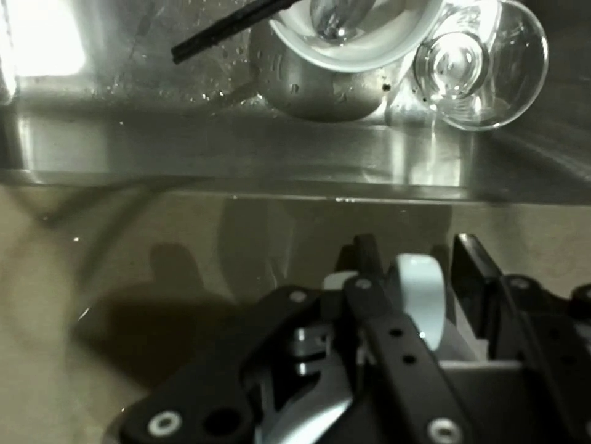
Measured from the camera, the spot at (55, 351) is 20.6 cm away.
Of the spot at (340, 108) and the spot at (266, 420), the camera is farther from the spot at (340, 108).
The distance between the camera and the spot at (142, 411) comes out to 8.4 cm.
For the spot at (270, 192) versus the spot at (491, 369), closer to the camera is the spot at (491, 369).
